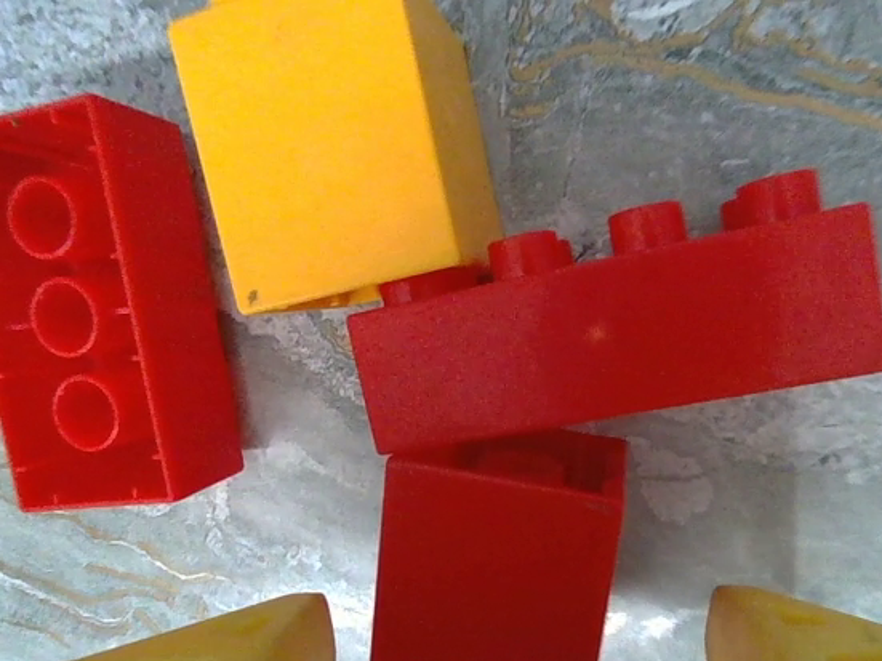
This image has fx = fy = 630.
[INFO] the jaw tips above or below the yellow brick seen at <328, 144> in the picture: Below
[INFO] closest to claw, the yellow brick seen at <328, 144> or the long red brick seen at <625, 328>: The long red brick
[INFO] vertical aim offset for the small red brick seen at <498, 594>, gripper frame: 1.2 cm up
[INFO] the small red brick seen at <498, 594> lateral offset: 0.3 cm left
